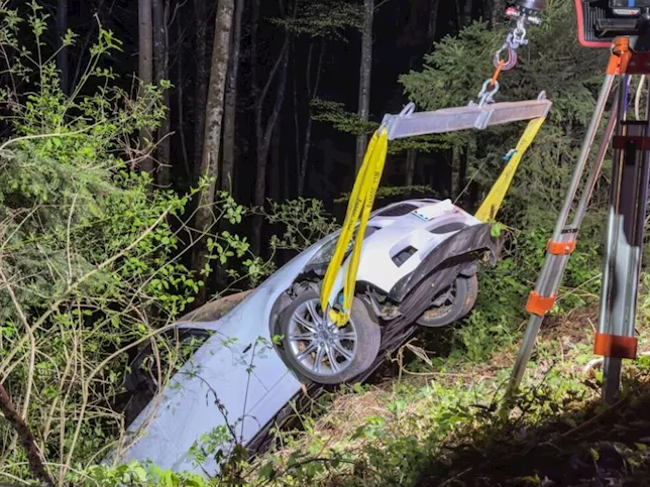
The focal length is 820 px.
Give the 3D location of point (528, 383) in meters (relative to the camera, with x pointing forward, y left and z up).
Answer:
(4.18, -0.97, -0.68)

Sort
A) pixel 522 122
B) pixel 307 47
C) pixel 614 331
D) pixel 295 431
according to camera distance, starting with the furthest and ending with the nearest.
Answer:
1. pixel 307 47
2. pixel 522 122
3. pixel 295 431
4. pixel 614 331

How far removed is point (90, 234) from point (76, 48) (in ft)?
40.6

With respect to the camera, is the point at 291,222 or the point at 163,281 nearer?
the point at 163,281

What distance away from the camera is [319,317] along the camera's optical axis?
4.92 metres

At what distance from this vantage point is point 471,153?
888 centimetres

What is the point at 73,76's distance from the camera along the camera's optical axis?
1709 cm

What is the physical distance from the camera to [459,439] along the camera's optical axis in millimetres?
2691

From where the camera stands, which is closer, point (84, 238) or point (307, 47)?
point (84, 238)

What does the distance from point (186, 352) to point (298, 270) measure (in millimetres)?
879

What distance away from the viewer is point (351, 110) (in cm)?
1892

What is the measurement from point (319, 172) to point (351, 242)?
635 inches

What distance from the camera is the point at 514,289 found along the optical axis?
6.79 meters

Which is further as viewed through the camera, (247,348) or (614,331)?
(247,348)

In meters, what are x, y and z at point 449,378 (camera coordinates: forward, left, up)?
(5.58, -0.80, -0.89)

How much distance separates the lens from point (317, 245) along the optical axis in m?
5.37

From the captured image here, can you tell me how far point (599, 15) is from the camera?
279cm

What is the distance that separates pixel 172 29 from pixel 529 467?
58.7 ft

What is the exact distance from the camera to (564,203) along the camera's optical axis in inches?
117

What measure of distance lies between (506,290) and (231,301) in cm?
223

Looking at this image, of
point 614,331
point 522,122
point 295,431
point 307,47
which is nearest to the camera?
point 614,331

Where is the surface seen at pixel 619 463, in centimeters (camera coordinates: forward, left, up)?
(223, -74, -56)

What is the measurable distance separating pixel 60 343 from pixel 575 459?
2816 millimetres
